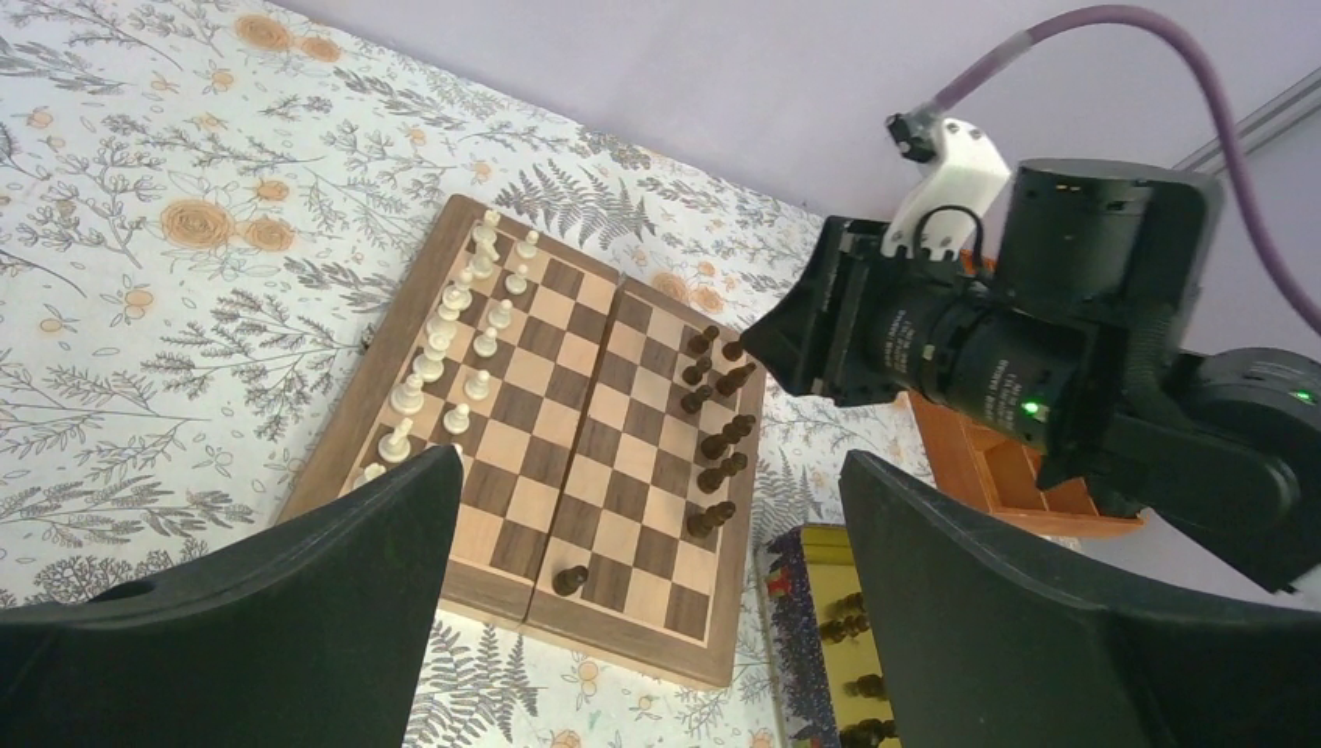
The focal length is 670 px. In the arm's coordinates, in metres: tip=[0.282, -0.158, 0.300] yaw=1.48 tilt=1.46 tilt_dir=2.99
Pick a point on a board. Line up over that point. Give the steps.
Board: pixel (584, 366)
Where the gripper would land: (411, 672)
Gap right in the picture ≈ 0.077 m
Gap up in the picture ≈ 0.212 m
Picture right, in the arm's axes = (cos(yaw), sin(yaw)) = (cos(1.48), sin(1.48)) = (0.091, 0.996)
Picture up, in the arm's axes = (-sin(yaw), cos(yaw)) = (-0.996, 0.091)
Move = gap right · picture right + gap up · picture up = 0.077 · (0.091, 0.996) + 0.212 · (-0.996, 0.091) = (-0.204, 0.096) m
New position = tip + move = (0.282, -0.158) + (-0.204, 0.096) = (0.078, -0.062) m
Distance to move = √((-0.204)² + 0.096²) = 0.225 m
Already lined up (within 0.02 m)? 0.225 ≥ 0.02, so no
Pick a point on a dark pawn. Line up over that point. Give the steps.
Dark pawn: pixel (570, 577)
Where the gripper would land: (411, 672)
Gap right in the picture ≈ 0.072 m
Gap up in the picture ≈ 0.051 m
Picture right, in the arm's axes = (cos(yaw), sin(yaw)) = (cos(1.48), sin(1.48)) = (0.091, 0.996)
Picture up, in the arm's axes = (-sin(yaw), cos(yaw)) = (-0.996, 0.091)
Move = gap right · picture right + gap up · picture up = 0.072 · (0.091, 0.996) + 0.051 · (-0.996, 0.091) = (-0.044, 0.076) m
New position = tip + move = (0.282, -0.158) + (-0.044, 0.076) = (0.238, -0.082) m
Distance to move = √((-0.044)² + 0.076²) = 0.088 m
Already lined up (within 0.02 m)? 0.088 ≥ 0.02, so no
